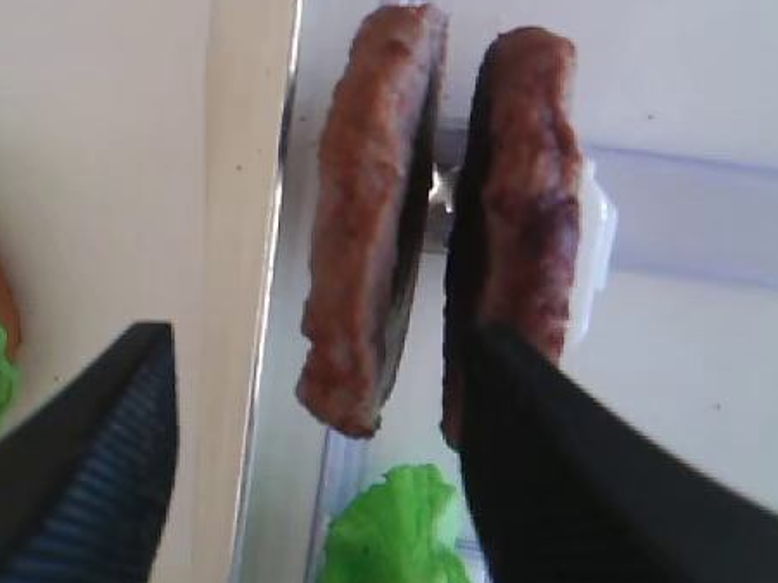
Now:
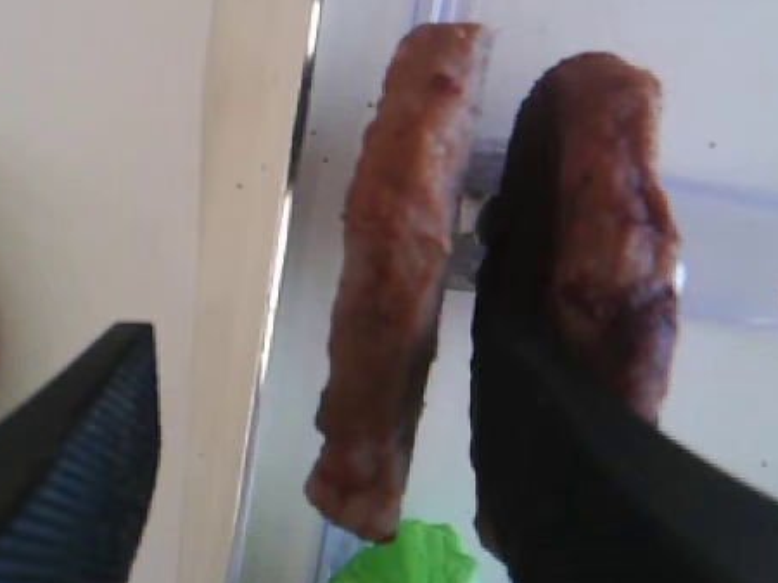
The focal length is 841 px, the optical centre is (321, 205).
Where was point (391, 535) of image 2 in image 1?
[370, 434]
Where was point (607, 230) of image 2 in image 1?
[525, 153]
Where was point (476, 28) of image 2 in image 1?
[426, 7]
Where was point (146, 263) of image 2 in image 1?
[157, 240]
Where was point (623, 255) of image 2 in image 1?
[534, 172]
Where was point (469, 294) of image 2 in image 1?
[442, 256]
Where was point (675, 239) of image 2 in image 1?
[577, 160]
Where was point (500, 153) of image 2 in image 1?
[463, 129]
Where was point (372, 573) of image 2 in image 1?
[367, 515]
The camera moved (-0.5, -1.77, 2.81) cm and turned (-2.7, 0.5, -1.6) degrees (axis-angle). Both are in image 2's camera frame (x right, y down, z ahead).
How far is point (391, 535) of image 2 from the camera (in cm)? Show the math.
Match in image 1: (370, 434)
Lens distortion: small
Without the rotation = (370, 434) rotated by (2.7, -0.5, 1.6) degrees = (356, 393)
Parallax in y = 393 - 535 = -142 px
Pixels from centre = 393 - 205 = 188 px
Depth = (focal length * move down - pixels from centre * move ahead) / parallax = (841 * (-1.77) - 188 * 2.81) / (-142) = (-1488.57 - 528.28) / (-142) = -2016.85 / (-142) = 14.2 cm
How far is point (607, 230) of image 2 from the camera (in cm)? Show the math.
Match in image 1: (525, 153)
Lens distortion: small
Without the rotation = (525, 153) rotated by (2.7, -0.5, 1.6) degrees = (520, 119)
Parallax in y = 119 - 230 = -111 px
Pixels from centre = 119 - 205 = -86 px
Depth = (focal length * move down - pixels from centre * move ahead) / parallax = (841 * (-1.77) - (-86) * 2.81) / (-111) = (-1488.57 - (-241.66)) / (-111) = -1246.91 / (-111) = 11.2 cm
